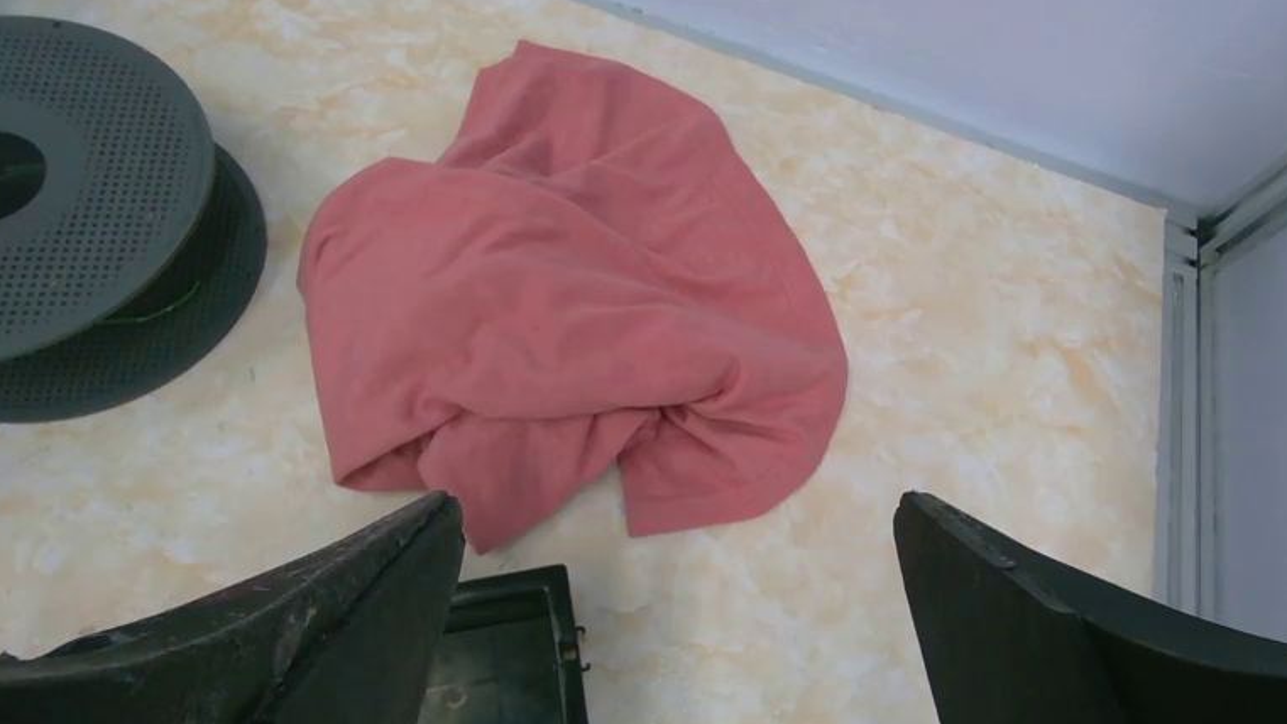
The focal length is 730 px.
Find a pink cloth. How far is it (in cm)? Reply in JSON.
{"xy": [569, 312], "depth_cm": 37.1}
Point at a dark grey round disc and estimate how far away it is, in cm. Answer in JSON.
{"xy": [125, 357], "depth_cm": 37.5}
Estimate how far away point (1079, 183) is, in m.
0.543
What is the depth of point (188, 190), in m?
0.349
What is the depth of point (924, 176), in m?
0.520
